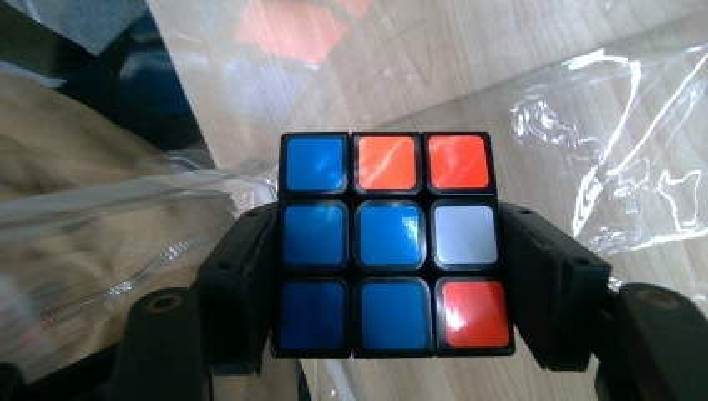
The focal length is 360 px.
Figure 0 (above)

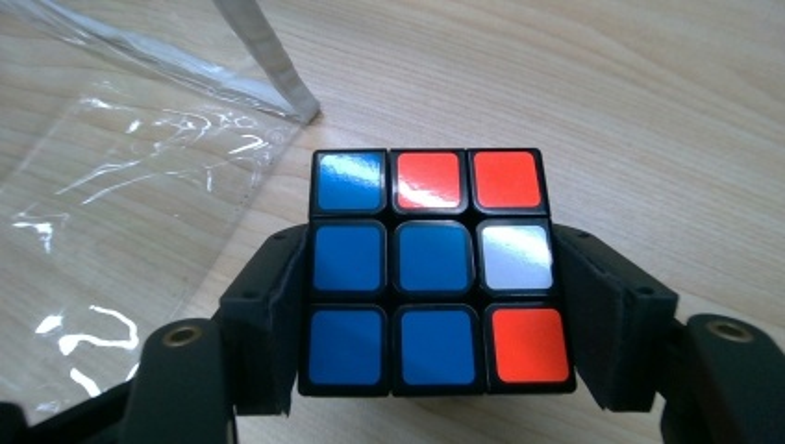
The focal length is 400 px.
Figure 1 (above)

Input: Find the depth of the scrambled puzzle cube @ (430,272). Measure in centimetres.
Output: about 8.8 centimeters
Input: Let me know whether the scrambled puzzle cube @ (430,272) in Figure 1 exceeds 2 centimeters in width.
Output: yes
